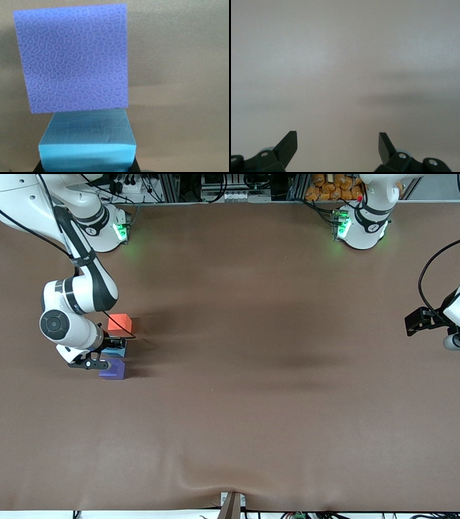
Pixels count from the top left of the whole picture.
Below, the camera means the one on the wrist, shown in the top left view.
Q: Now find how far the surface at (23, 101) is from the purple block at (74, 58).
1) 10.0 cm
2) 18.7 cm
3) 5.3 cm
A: 1
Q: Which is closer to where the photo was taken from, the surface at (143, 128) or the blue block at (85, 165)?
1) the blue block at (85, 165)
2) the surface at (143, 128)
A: 1
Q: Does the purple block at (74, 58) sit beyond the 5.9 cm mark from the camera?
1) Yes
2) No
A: 1
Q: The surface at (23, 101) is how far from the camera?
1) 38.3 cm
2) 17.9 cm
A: 2
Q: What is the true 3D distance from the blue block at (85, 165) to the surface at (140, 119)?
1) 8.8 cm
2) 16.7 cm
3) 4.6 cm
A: 1
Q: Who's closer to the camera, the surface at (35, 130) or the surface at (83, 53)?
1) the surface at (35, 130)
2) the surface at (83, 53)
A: 2
